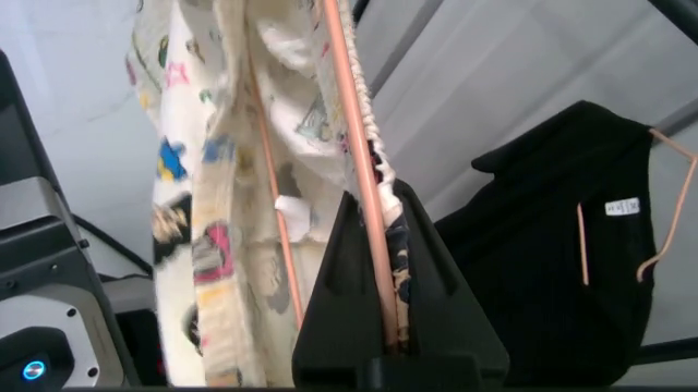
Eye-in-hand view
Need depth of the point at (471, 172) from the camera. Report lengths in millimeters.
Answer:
~865 mm
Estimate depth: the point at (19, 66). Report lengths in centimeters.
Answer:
~114.3 cm
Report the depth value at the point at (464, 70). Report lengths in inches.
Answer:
~32.7 in
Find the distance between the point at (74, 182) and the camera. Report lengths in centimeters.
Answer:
~104.3 cm
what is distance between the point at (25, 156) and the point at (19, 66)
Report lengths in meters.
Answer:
~1.130 m
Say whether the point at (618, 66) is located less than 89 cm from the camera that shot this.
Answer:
yes
